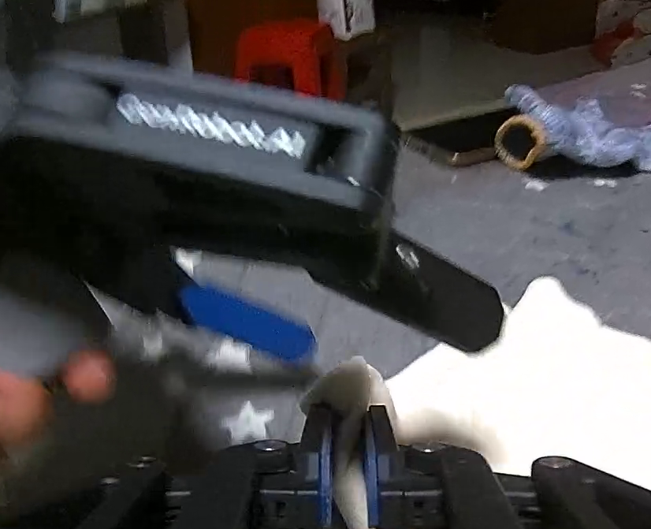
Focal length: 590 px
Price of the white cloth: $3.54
Distance from camera to the red stool at 287,48 minus distance to the point at 622,419: what is it? Reply in plain English.
67.0 inches more distance.

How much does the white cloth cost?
$3.54

How far into the scene is pixel 493,47, counting from the camera? Reply in plain English.
Roughly 144.2 inches from the viewpoint.

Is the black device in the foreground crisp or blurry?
Somewhat blurry

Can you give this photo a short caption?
Gripper pinching a piece of white cloth

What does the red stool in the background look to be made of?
Plastic

